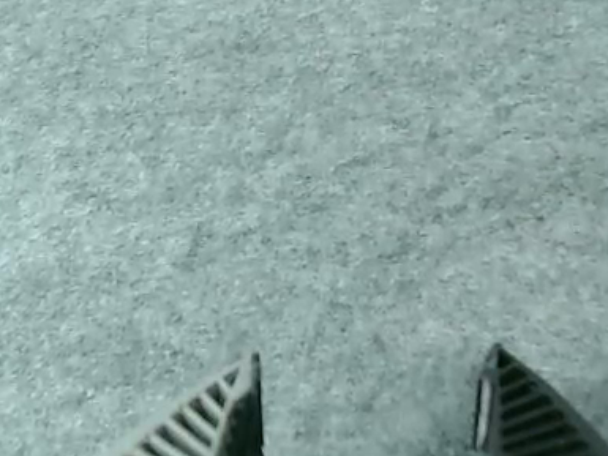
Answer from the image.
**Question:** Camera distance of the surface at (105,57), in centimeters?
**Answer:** 31.7 centimeters.

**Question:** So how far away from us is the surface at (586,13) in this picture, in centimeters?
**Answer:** 26.2 centimeters.

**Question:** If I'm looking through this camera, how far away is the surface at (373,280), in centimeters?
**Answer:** 22.0 centimeters.

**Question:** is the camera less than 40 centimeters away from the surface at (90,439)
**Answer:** Yes.

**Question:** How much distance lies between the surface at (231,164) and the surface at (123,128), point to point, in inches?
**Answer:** 2.1 inches.

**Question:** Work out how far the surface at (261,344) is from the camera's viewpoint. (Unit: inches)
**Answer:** 8.6 inches.

